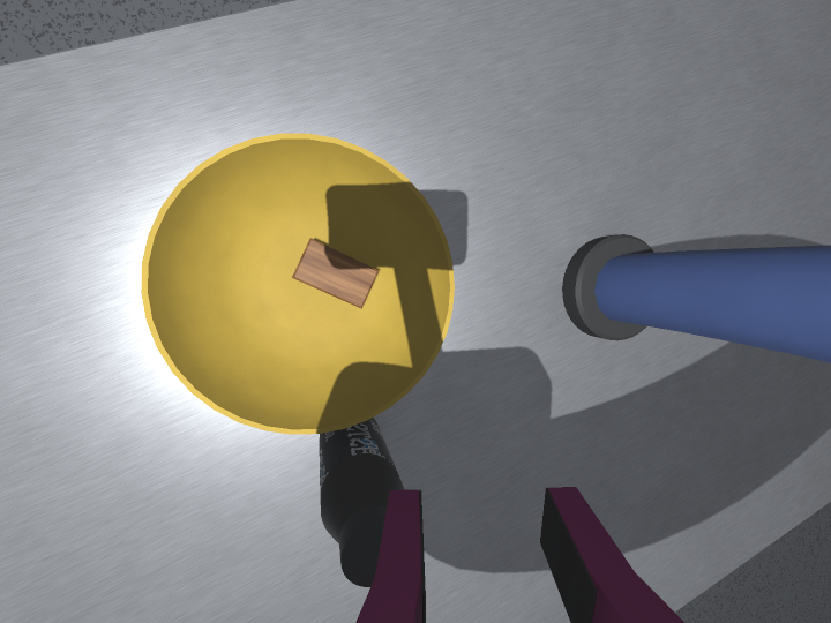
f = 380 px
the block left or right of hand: left
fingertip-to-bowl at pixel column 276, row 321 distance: 19.8 centimeters
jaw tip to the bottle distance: 9.3 centimeters
